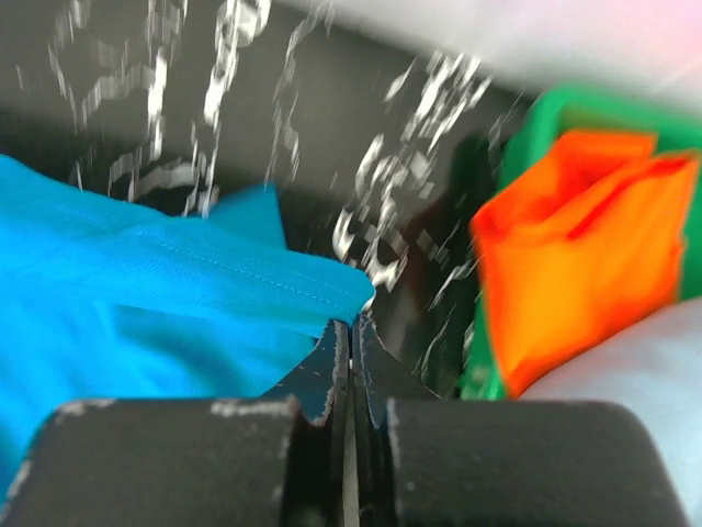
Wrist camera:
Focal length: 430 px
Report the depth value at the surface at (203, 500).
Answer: 1.2 inches.
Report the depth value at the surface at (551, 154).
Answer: 9.5 inches.
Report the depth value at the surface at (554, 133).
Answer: 10.6 inches.
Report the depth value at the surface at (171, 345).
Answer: 9.3 inches.
